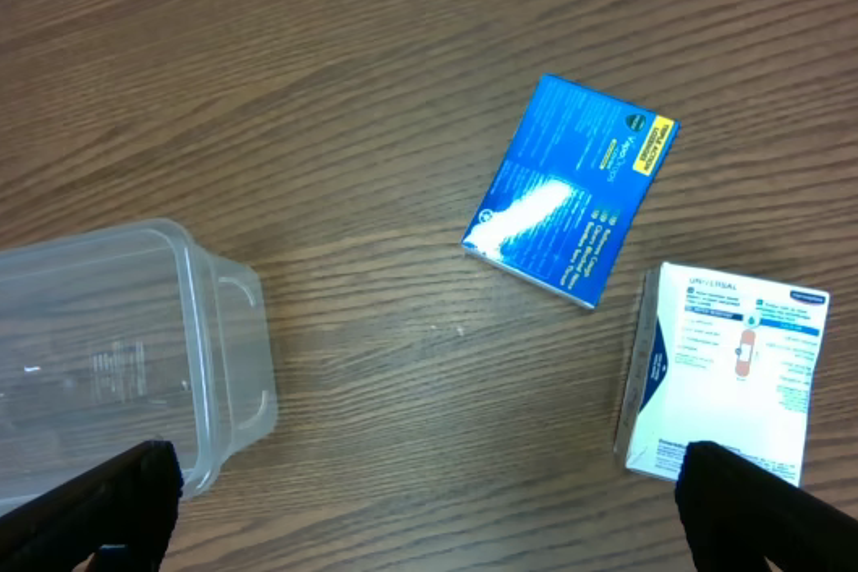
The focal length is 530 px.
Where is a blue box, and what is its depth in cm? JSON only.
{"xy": [590, 148], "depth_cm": 29.1}
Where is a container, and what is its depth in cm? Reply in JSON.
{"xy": [96, 329], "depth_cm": 36.1}
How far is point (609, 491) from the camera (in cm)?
29.9
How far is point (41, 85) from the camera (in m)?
0.390
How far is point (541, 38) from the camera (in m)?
0.333
